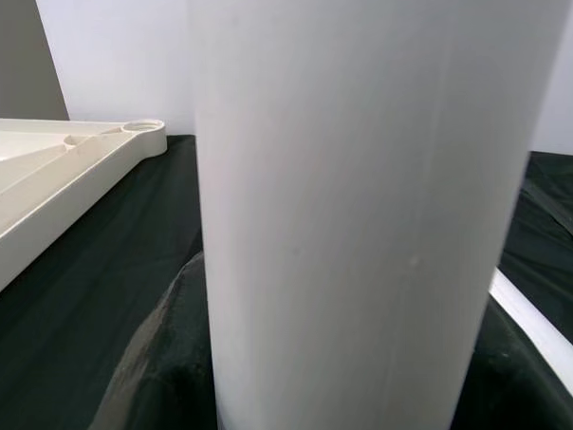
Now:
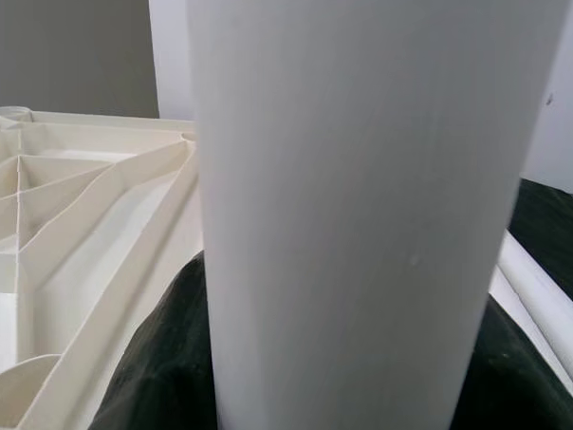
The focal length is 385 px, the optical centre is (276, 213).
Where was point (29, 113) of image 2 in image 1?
out of view
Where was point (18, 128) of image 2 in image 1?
out of view
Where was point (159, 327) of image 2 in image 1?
on the gripper
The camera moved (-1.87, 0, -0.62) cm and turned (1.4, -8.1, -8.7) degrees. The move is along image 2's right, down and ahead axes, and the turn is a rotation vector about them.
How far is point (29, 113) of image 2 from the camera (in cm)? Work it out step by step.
Match in image 1: out of view, so can't triangulate
Depth ≈ 46.3 cm
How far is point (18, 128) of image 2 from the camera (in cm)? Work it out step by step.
Match in image 1: out of view, so can't triangulate
Depth ≈ 40.7 cm
